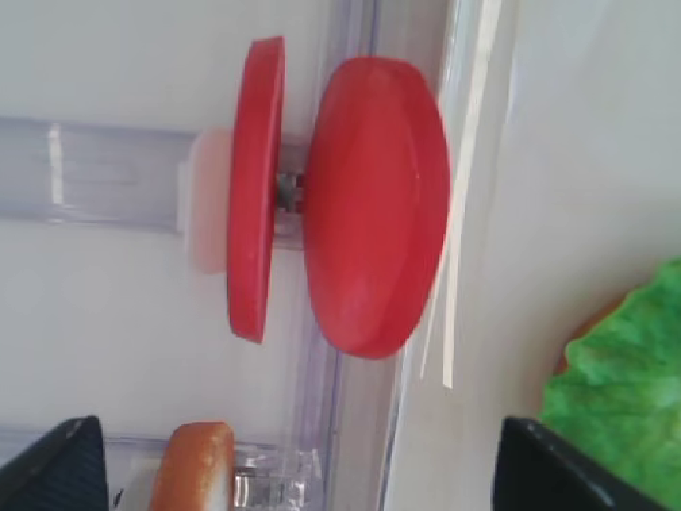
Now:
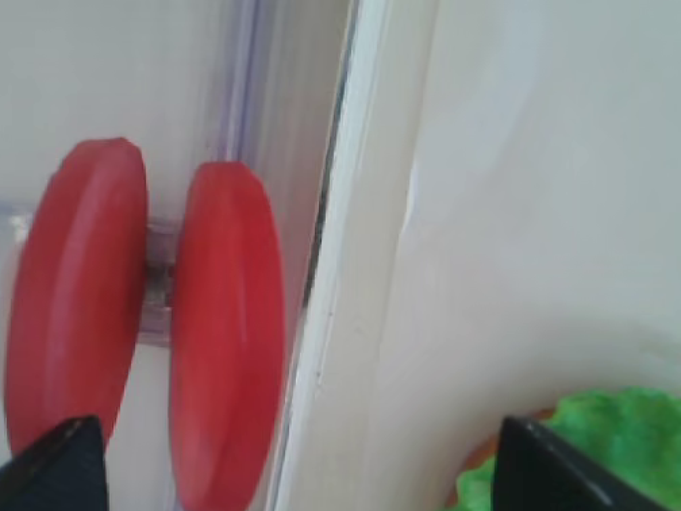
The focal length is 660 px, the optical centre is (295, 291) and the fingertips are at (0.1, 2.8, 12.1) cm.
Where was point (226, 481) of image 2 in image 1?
[392, 319]
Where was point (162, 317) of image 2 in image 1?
[292, 222]
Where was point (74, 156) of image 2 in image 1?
[256, 51]
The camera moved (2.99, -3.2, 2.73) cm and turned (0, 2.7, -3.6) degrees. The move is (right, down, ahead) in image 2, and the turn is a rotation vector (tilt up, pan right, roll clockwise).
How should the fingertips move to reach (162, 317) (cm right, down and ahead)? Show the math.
In image 1: (292, 222)
Lens distortion: small
Without the rotation = (292, 222) rotated by (0, -2.7, 3.6) degrees = (265, 221)
Disparity in x = 265 − 162 = 103 px
Pixels from centre = 265 − 295 = -30 px
Depth = (focal length × move right − pixels from centre × move ahead) ÷ disparity = (660 × 2.99 − (-30) × 2.73) ÷ 103 = (1973.4 − (-81.9)) ÷ 103 = 2055.3 ÷ 103 = 20.0 cm
Right of the camera = (x − centre x) × depth ÷ focal length = (162 − 295) × 20.0 ÷ 660 = -4.0 cm
Down from the camera = (y − centre y) × depth ÷ focal length = (317 − 291) × 20.0 ÷ 660 = 0.8 cm
Offset = (right, down, depth) − fingertips = (-4.0, 0.8, 20.0) − (0.1, 2.8, 12.1) = (-4.1, -2.0, 7.9) cm
If I closed now, would that point be between the fingertips? no
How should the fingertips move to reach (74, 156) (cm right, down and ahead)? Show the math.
In image 1: (256, 51)
Lens distortion: small
Without the rotation = (256, 51) rotated by (0, -2.7, 3.6) degrees = (240, 47)
Disparity in x = 240 − 74 = 166 px
Pixels from centre = 240 − 295 = -55 px
Depth = (focal length × move right − pixels from centre × move ahead) ÷ disparity = (660 × 2.99 − (-55) × 2.73) ÷ 166 = (1973.4 − (-150.15)) ÷ 166 = 2123.55 ÷ 166 = 12.8 cm
Right of the camera = (x − centre x) × depth ÷ focal length = (74 − 295) × 12.8 ÷ 660 = -4.3 cm
Down from the camera = (y − centre y) × depth ÷ focal length = (156 − 291) × 12.8 ÷ 660 = -2.6 cm
Offset = (right, down, depth) − fingertips = (-4.3, -2.6, 12.8) − (0.1, 2.8, 12.1) = (-4.4, -5.4, 0.7) cm
If I closed now, would that point be between the fingertips? no
